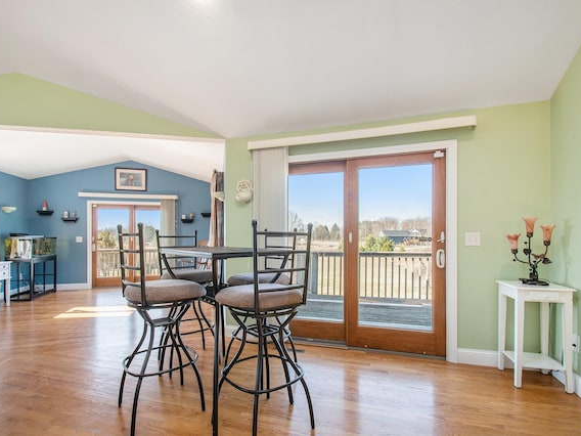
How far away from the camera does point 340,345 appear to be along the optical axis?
312cm

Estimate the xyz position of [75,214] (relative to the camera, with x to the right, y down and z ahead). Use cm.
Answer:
(-458, -8, 639)

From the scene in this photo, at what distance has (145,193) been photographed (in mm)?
6718

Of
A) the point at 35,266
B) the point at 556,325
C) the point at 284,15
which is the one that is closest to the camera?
the point at 284,15

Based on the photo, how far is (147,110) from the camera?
10.8 ft

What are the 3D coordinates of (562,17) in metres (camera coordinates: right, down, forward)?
(1.76, -1.30, 2.06)

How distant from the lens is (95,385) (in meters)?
2.28

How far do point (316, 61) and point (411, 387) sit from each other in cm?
260

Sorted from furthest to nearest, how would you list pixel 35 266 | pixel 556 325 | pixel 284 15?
1. pixel 35 266
2. pixel 556 325
3. pixel 284 15

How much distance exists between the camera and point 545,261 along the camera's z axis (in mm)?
2444

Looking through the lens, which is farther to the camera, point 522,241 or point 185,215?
point 185,215

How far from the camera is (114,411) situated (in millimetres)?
1934

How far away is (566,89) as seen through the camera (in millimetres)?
2430

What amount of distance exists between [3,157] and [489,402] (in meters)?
6.99

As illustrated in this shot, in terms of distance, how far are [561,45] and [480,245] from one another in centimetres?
156

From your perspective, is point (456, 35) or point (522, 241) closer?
point (456, 35)

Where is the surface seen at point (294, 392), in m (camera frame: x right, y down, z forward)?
(0.02, 1.25, 2.21)

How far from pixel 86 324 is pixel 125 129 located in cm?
253

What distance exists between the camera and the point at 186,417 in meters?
1.89

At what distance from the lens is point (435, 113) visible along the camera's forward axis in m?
2.85

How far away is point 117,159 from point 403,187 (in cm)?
595

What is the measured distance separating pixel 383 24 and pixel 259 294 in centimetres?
197

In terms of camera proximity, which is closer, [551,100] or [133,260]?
[551,100]
